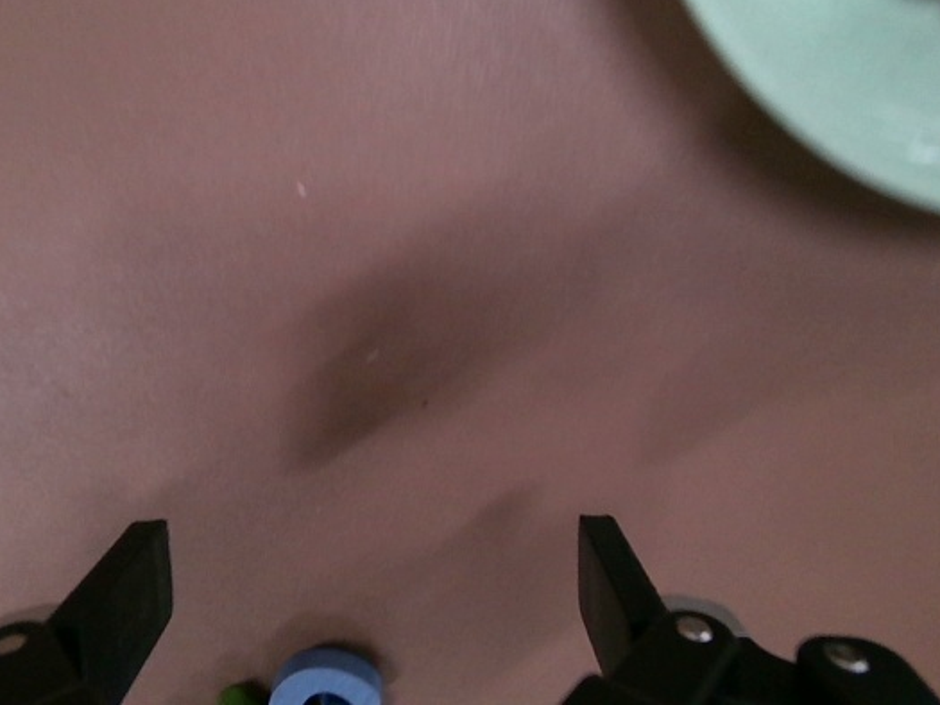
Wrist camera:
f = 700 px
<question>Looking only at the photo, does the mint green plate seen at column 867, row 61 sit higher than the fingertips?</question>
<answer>yes</answer>
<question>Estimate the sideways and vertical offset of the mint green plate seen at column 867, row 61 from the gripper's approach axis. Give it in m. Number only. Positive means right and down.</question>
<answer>[0.115, -0.110]</answer>
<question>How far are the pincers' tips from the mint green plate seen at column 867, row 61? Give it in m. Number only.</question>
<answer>0.159</answer>
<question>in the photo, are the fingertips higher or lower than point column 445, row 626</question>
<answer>higher</answer>
